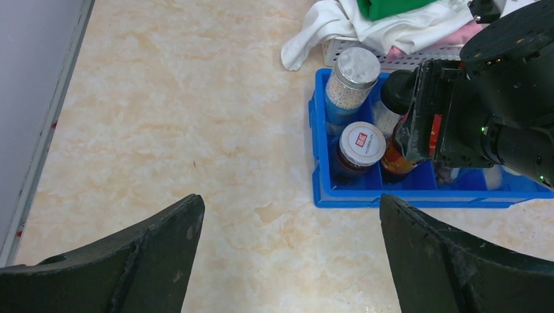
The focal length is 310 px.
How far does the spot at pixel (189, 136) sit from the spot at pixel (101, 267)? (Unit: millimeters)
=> 439 millimeters
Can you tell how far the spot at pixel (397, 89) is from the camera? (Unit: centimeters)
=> 42.3 centimeters
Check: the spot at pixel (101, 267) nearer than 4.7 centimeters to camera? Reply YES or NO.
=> NO
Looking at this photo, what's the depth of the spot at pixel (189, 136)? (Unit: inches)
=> 19.4 inches
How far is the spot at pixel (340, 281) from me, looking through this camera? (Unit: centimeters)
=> 43.1 centimeters
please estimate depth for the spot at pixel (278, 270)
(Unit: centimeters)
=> 43.0 centimeters
